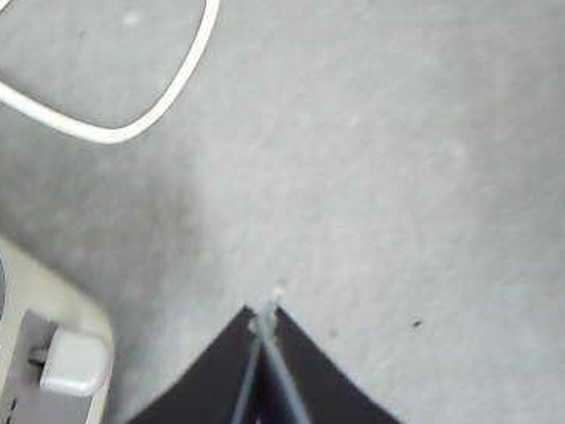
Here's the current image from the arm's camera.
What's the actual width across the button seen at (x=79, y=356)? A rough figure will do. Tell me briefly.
The button seen at (x=79, y=356): about 3 centimeters.
